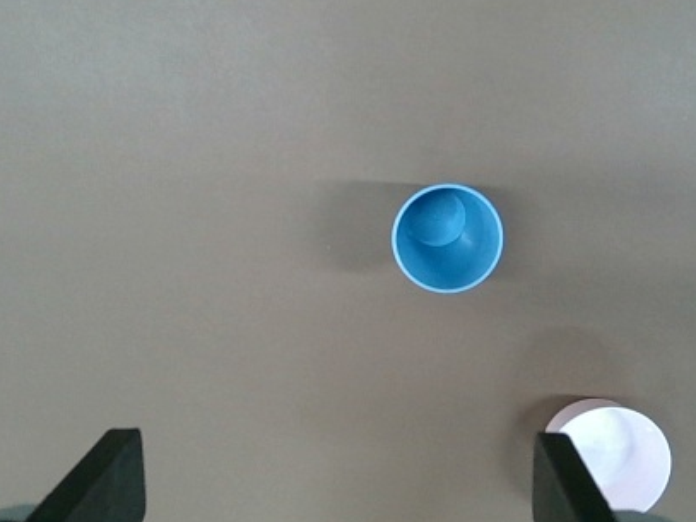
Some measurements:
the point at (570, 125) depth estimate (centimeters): 58.0
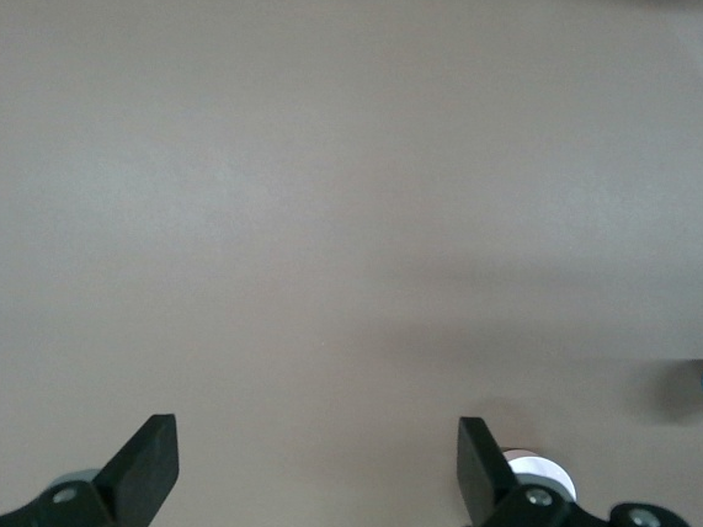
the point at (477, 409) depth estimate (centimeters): 63.1
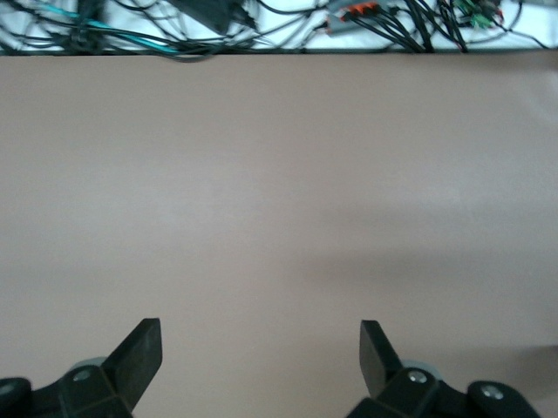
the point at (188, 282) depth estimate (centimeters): 54.7
